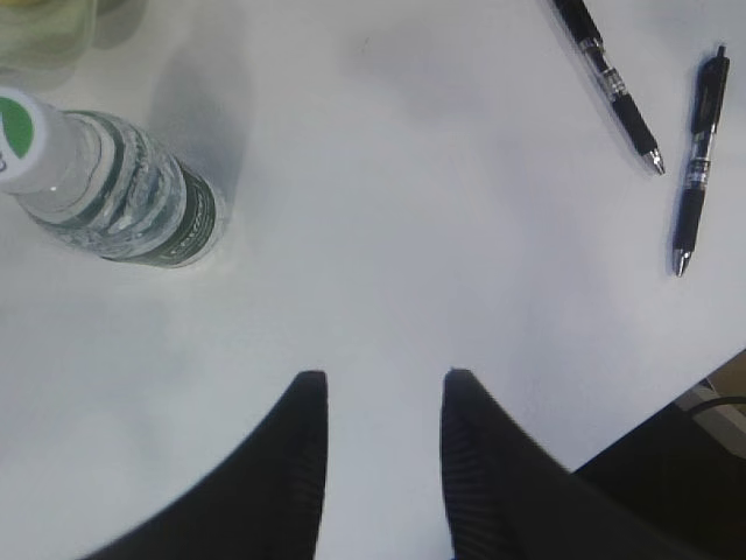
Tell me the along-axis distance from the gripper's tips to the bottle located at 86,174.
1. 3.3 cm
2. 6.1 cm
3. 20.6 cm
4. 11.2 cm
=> 4
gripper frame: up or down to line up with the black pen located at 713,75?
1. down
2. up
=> 2
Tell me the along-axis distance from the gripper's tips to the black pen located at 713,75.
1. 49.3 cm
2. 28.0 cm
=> 2
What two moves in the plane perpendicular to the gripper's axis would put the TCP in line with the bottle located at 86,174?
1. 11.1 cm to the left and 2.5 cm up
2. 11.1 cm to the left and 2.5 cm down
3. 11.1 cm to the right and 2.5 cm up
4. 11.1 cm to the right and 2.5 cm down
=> 1
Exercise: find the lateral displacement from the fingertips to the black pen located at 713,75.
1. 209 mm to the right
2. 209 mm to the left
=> 1
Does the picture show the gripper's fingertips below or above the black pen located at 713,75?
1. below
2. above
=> 1
